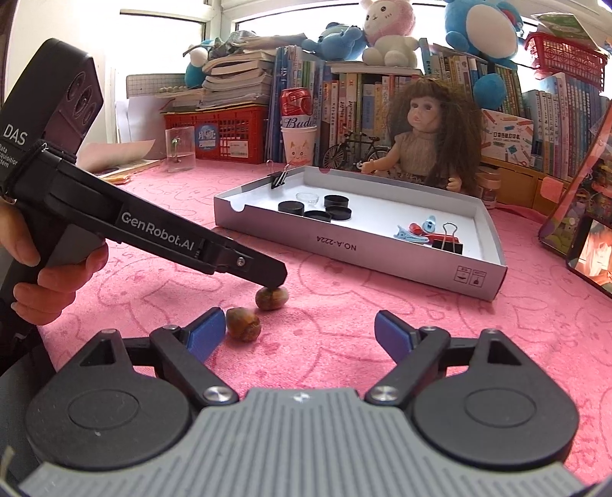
Question: How much more depth does the spot at (487,131) have than the spot at (122,211)? [cm] A rough figure will do. Write numbers in words.
Answer: Thirty-four centimetres

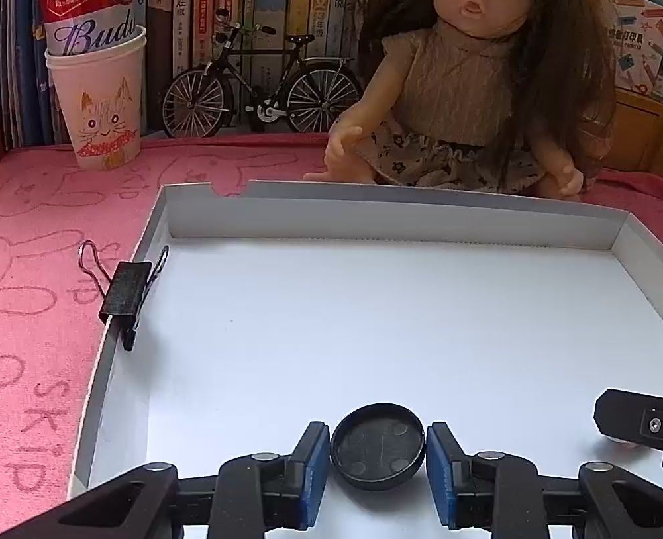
Question: How much more depth does the spot at (529,185) have than the spot at (348,434)? [cm] A rough figure will do. Write numbers in words.
Answer: Sixteen centimetres

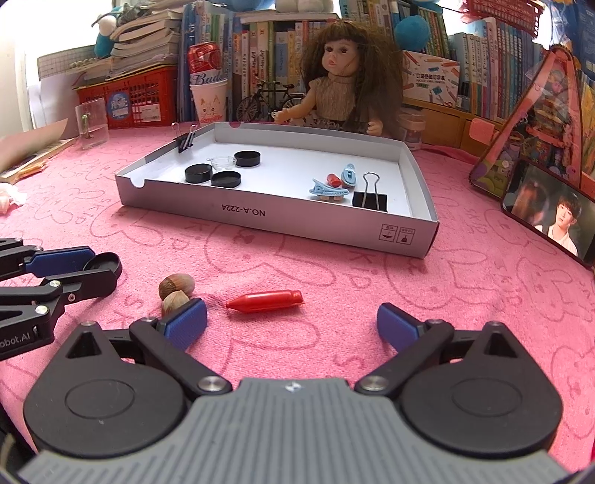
Question: How much more depth does the spot at (269,40) have than the spot at (484,97)? [cm] A rough figure will do. Write numbers in words.
Answer: Eight centimetres

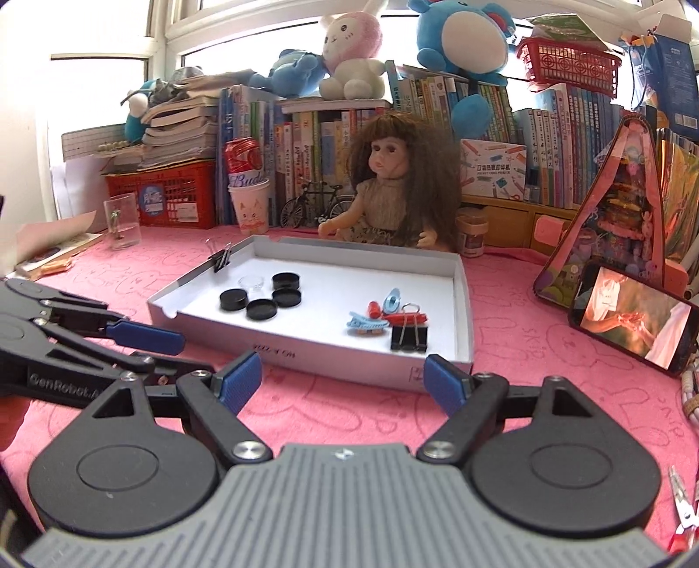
Question: How much more depth does the spot at (147,42) have than the spot at (320,396)? [cm] A rough figure will do. Write numbers in words.
Answer: Forty-four centimetres

